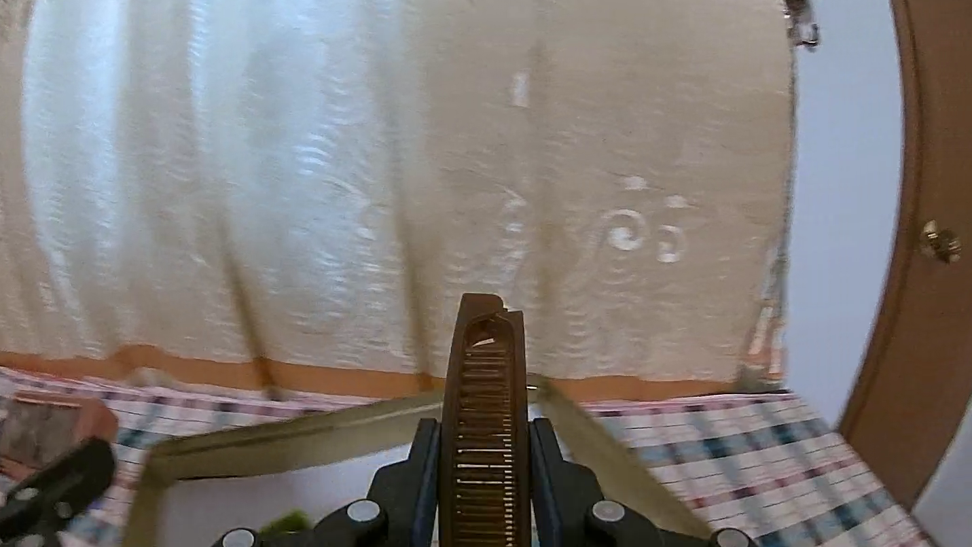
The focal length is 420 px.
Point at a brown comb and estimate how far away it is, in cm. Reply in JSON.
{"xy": [485, 408], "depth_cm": 11.5}
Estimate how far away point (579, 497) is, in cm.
8.2
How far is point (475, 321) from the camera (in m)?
0.136
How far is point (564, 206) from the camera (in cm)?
27.7
